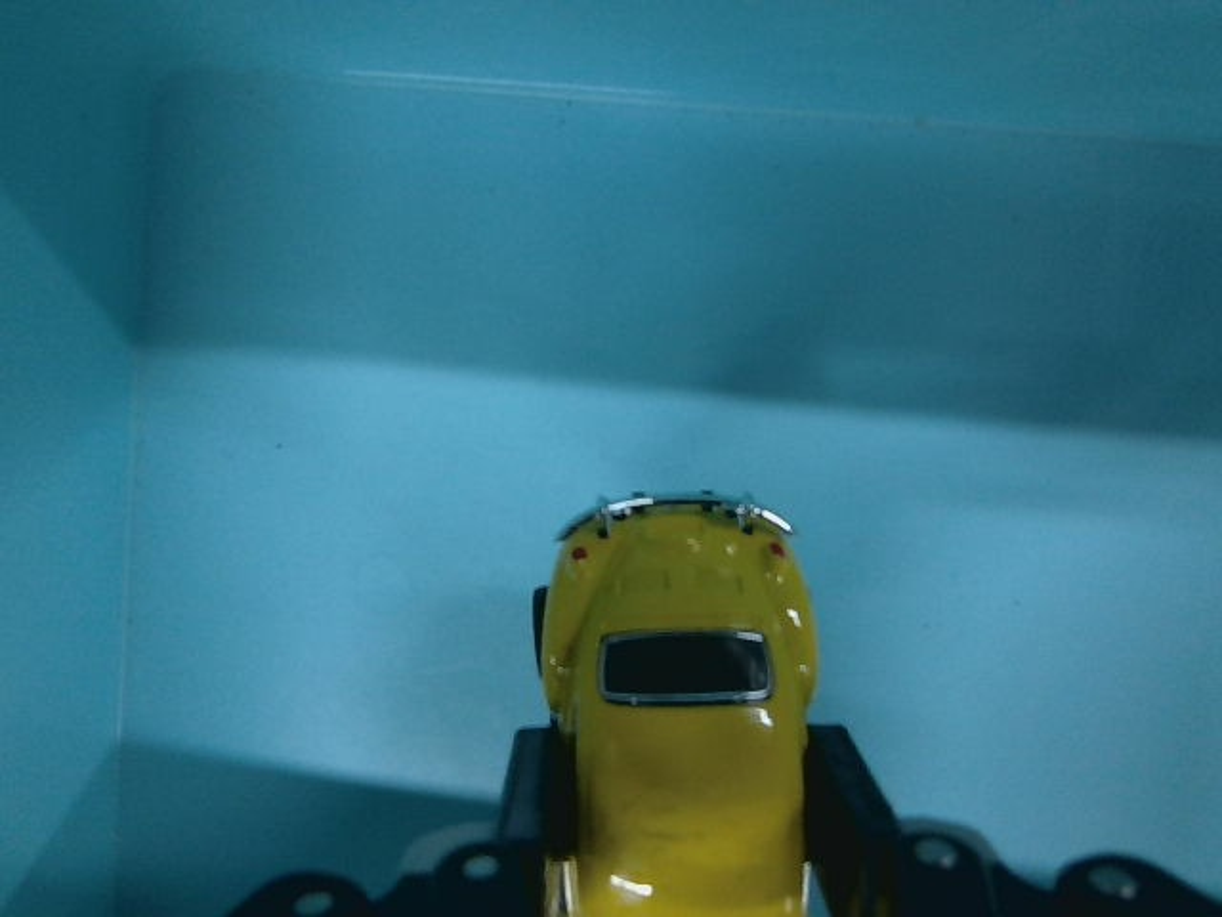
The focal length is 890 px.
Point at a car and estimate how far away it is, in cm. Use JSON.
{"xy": [676, 648], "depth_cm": 13.3}
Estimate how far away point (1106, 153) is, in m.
0.178
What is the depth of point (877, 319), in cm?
18.5
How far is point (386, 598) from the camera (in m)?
0.204
